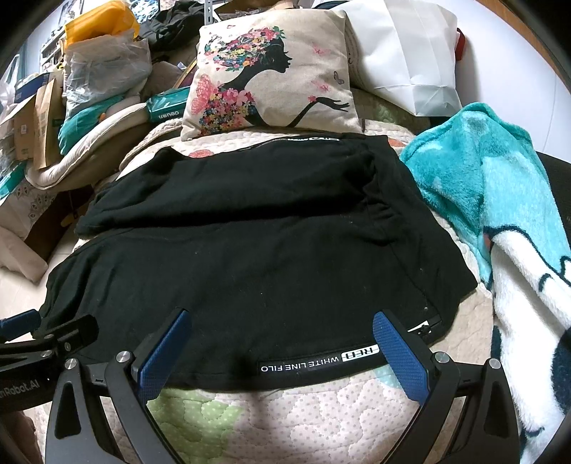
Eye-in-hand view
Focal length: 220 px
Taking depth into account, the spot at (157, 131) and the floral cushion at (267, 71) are 31 cm apart.
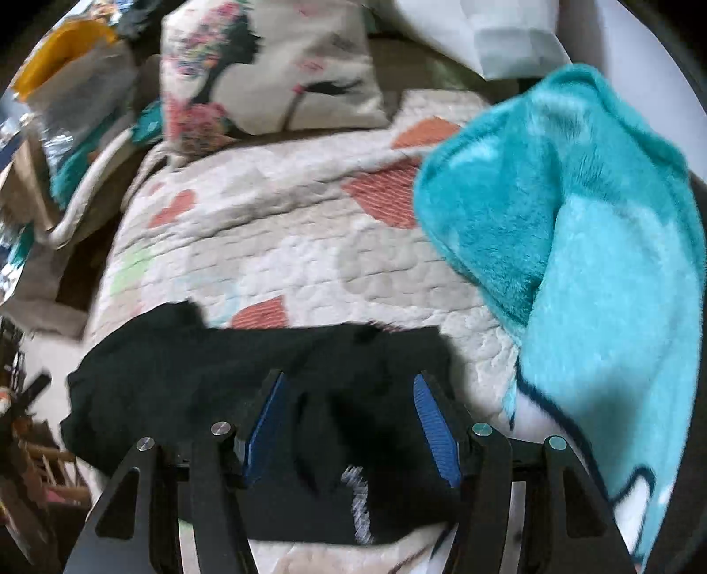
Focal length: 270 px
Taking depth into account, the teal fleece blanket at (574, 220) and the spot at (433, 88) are 33 cm apart.
